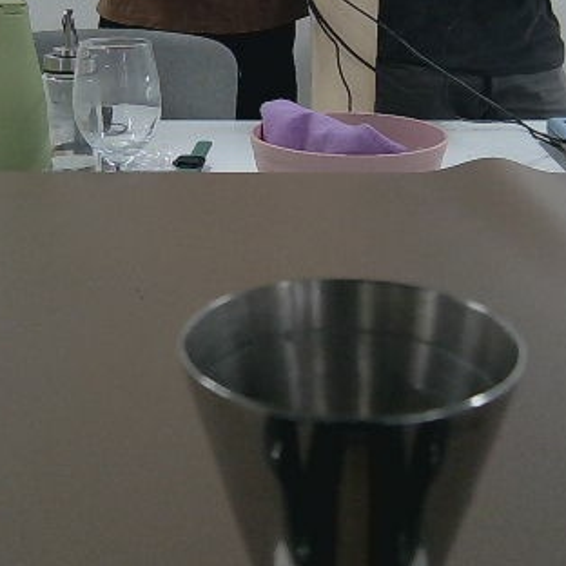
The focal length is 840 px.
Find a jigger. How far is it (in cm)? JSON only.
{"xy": [343, 478], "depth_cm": 15.2}
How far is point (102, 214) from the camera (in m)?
0.560
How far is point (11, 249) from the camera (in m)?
0.501
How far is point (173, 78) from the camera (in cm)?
137.7
